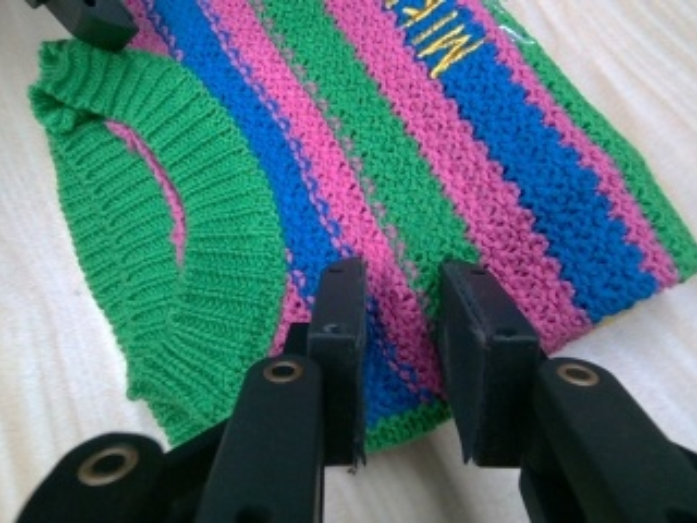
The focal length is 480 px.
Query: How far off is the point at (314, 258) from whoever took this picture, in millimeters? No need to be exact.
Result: approx. 98 millimeters
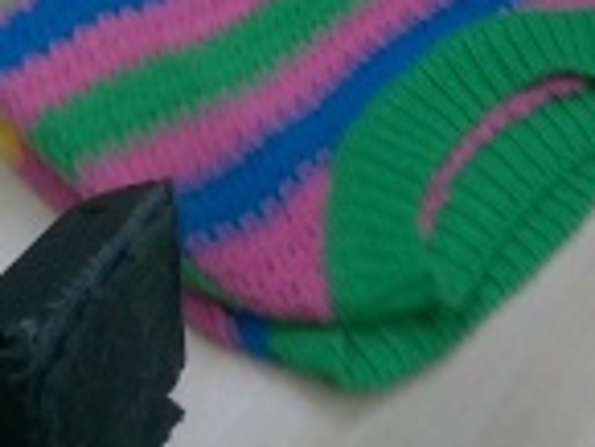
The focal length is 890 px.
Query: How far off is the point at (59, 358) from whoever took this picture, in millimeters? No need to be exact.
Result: approx. 73 millimeters
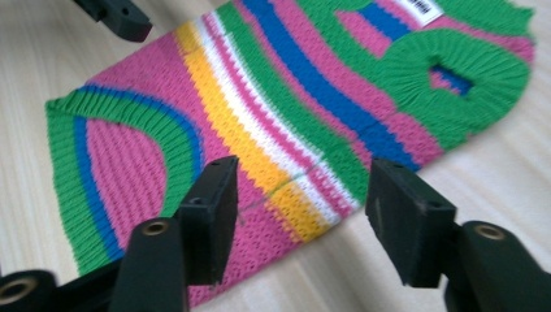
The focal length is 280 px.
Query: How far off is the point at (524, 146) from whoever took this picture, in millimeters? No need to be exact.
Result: approx. 134 millimeters
